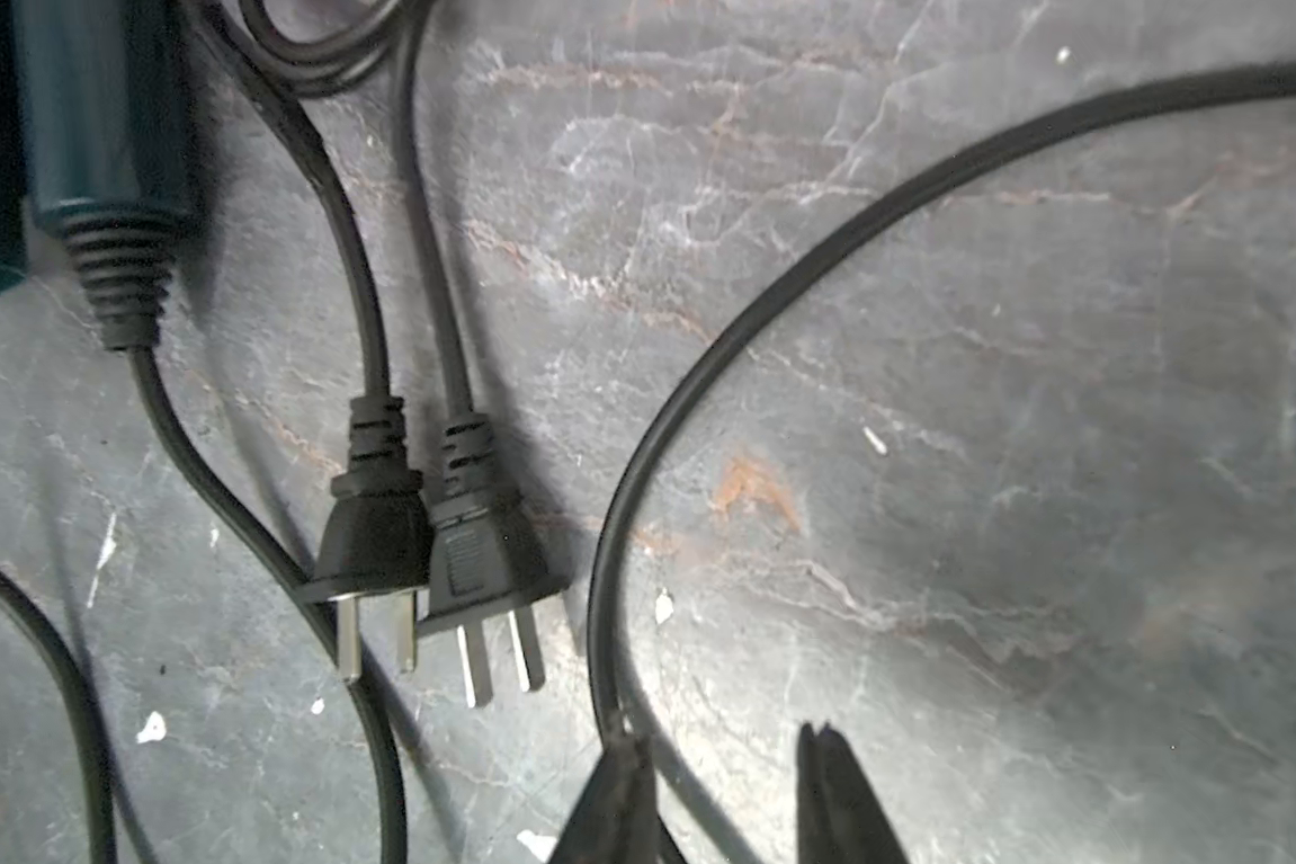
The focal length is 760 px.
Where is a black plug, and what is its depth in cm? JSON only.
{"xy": [495, 577], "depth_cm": 14.9}
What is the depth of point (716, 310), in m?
0.151
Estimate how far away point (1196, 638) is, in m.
0.121
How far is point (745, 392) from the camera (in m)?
0.148
